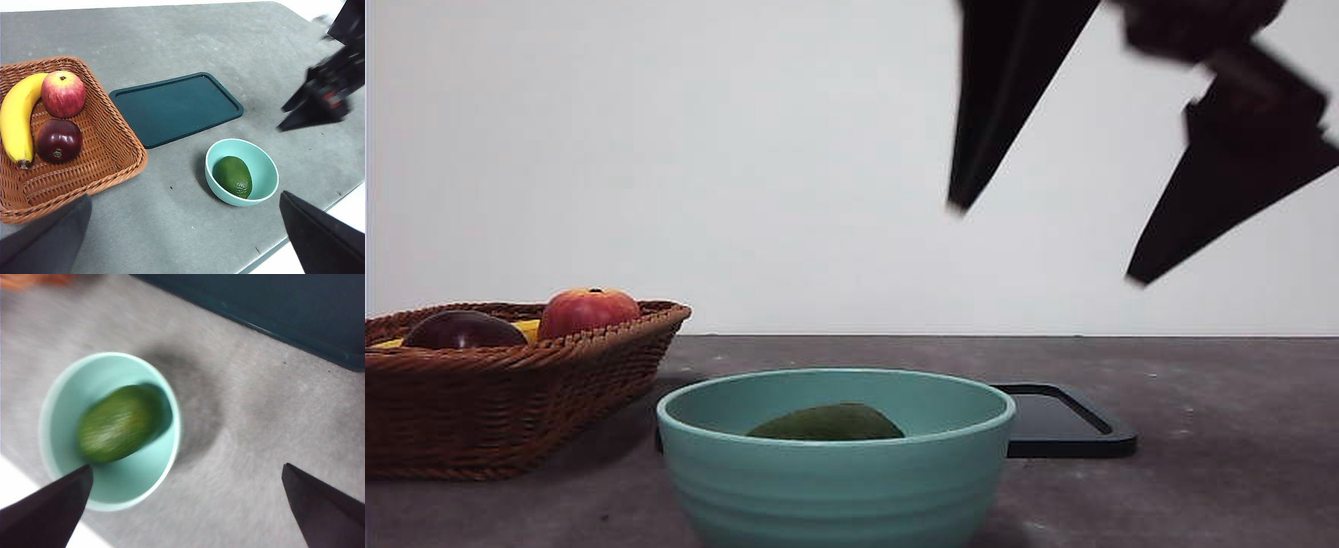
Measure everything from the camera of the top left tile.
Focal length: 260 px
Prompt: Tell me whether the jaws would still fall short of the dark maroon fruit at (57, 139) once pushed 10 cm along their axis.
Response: yes

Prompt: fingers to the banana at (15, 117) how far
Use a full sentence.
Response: The Euclidean distance from the gripper fingertips to the banana at (15, 117) is 37 cm.

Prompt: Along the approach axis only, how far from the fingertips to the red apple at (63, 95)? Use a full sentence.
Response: Counting only the direction the gripper points, the red apple at (63, 95) is ahead of the jaw tips by 31 cm.

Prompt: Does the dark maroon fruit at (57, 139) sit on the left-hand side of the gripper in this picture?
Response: yes

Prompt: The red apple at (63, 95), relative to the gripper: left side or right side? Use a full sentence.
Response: In the photo, the red apple at (63, 95) is found to the left of the gripper.

